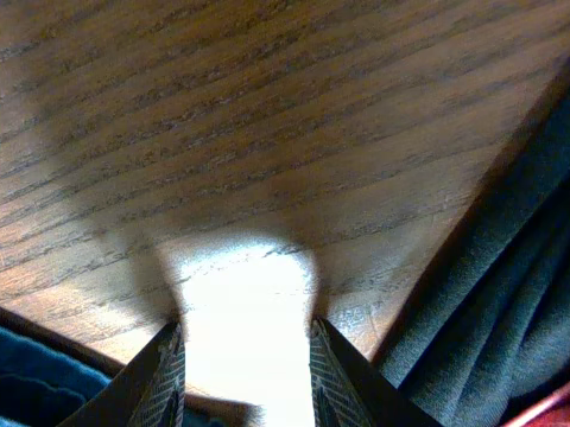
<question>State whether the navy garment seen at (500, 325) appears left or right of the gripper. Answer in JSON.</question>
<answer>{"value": "right"}</answer>
